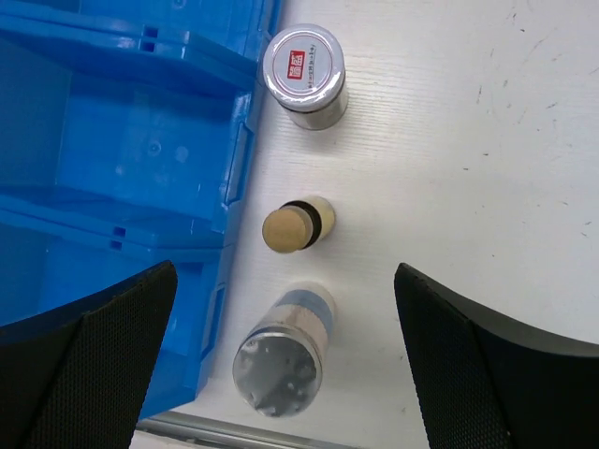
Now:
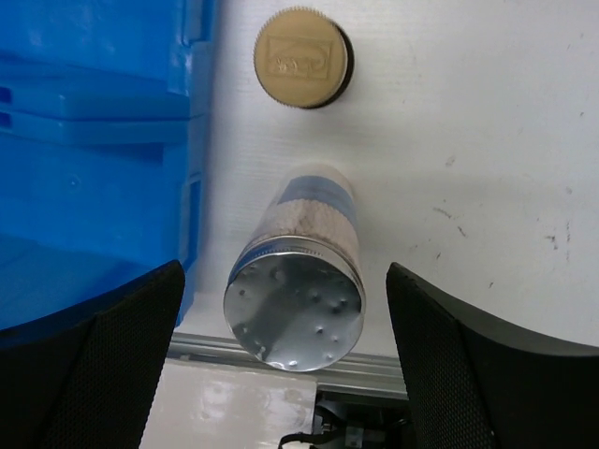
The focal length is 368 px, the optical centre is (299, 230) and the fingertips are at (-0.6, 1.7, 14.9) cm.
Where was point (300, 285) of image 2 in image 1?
[281, 357]
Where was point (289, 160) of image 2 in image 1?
[289, 277]
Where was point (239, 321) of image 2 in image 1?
[240, 377]
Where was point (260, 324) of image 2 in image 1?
[254, 381]
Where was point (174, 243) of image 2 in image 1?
[200, 332]
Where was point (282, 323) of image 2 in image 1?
[267, 381]
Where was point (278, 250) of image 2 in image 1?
[269, 333]
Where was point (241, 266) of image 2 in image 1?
[244, 342]
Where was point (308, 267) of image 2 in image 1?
[287, 345]
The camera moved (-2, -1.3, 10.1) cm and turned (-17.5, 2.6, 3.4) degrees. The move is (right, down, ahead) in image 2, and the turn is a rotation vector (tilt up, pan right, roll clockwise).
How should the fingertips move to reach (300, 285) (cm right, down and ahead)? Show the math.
In image 1: (281, 357)
Lens distortion: small
Corrected for the turn = (281, 357) rotated by (17.5, -2.6, -3.4) degrees = (269, 241)
Disparity in y = 241 - 285 = -44 px
Pixels from centre = 241 - 230 = 11 px
Depth = (focal length * move down - pixels from centre * move ahead) / disparity = (368 * (-1.3) - 11 * 10.1) / (-44) = (-478.4 - 111.1) / (-44) = -589.5 / (-44) = 13.4 cm
Right of the camera = (x - centre x) * depth / focal length = (300 - 299) * 13.4 / 368 = 0.0 cm
Down from the camera = (y - centre y) * depth / focal length = (285 - 230) * 13.4 / 368 = 2.0 cm
Offset = (right, down, depth) - fingertips = (0.0, 2.0, 13.4) - (-0.6, 1.7, 14.9) = (0.6, 0.3, -1.5) cm
If I closed now, would that point be between the fingertips? yes
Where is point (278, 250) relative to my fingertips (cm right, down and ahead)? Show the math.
In image 1: (269, 333)
Lens distortion: small, but the point shifts too little to triangulate reliably
Depth by eye ≈ 13.8 cm
Right of the camera = (x - centre x) * depth / focal length = (278 - 299) * 13.8 / 368 = -0.8 cm
Down from the camera = (y - centre y) * depth / focal length = (250 - 230) * 13.8 / 368 = 0.8 cm
Offset = (right, down, depth) - fingertips = (-0.8, 0.8, 13.8) - (-0.6, 1.7, 14.9) = (-0.2, -0.9, -1.1) cm
If I closed now, would that point be between the fingertips? maybe
